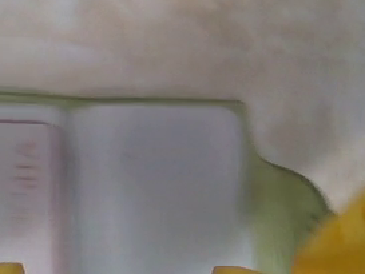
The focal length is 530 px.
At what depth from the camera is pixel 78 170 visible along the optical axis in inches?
7.32

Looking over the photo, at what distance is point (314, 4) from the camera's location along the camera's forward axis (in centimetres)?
26.7

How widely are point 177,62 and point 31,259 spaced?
0.322ft

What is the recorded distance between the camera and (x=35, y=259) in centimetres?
17.9

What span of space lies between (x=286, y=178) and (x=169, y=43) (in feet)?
0.25

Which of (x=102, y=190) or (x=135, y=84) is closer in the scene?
(x=102, y=190)

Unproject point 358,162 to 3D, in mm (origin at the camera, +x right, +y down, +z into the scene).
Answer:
(84, 12, 266)

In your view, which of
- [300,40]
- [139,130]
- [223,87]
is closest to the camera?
[139,130]

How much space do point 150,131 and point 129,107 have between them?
13 mm

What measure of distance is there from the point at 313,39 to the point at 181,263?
132mm

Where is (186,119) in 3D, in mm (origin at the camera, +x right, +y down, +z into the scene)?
(1, -7, 212)

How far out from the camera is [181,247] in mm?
196

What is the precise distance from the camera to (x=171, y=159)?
0.664 ft

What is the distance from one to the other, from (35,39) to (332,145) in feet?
0.48

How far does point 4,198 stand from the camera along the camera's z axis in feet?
0.58

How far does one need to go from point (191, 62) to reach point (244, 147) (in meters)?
0.04

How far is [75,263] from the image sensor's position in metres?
0.18

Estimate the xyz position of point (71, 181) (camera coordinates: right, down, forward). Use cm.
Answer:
(-3.9, 1.6, 18.4)

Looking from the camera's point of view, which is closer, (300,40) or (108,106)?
(108,106)

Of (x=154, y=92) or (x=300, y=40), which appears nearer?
(x=154, y=92)

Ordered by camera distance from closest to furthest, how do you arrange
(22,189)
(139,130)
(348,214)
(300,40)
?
1. (348,214)
2. (22,189)
3. (139,130)
4. (300,40)

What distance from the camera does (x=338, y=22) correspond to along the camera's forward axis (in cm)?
27.4

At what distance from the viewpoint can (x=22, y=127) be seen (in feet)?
0.60
